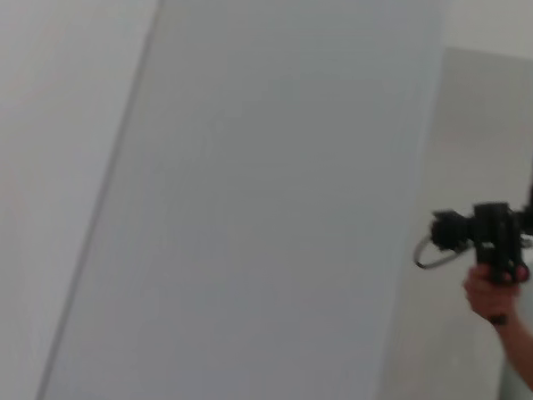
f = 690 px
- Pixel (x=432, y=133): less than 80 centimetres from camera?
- no
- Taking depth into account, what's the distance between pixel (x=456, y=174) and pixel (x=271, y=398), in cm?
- roughly 131.6 centimetres
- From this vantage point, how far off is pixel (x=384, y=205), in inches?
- roughly 35.3 inches
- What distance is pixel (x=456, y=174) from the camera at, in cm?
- roughly 200.0 centimetres
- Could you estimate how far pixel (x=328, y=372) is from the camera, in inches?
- roughly 33.4 inches
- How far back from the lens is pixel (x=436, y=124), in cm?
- roughly 204.3 centimetres
